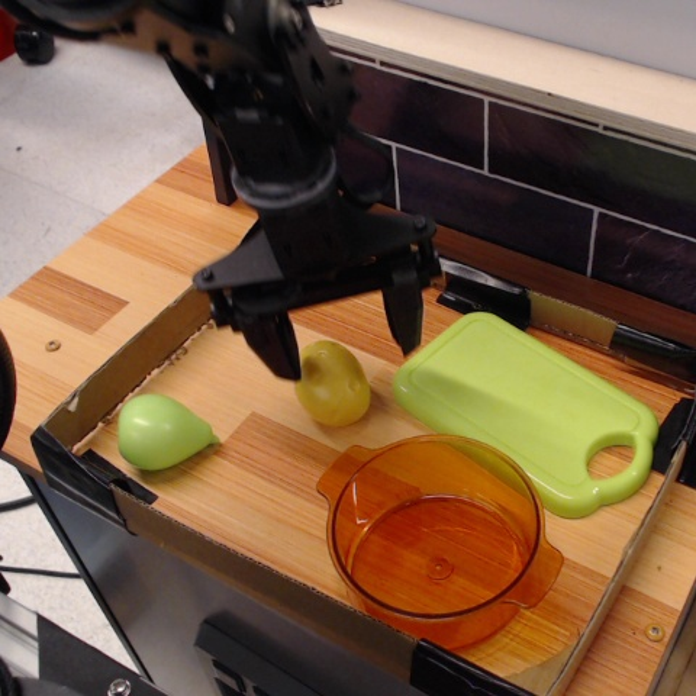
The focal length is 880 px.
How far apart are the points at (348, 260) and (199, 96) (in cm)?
9.0
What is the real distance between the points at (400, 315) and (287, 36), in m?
0.15
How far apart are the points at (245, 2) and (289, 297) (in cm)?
14.3
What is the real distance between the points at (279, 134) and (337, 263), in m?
0.07
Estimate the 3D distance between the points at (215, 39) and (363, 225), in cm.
13.1
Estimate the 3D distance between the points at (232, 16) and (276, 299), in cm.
14.5
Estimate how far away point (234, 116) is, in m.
0.31
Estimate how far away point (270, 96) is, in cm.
31.0
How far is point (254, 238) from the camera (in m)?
0.38
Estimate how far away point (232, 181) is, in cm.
33.6
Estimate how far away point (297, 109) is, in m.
0.32
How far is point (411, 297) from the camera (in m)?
0.39
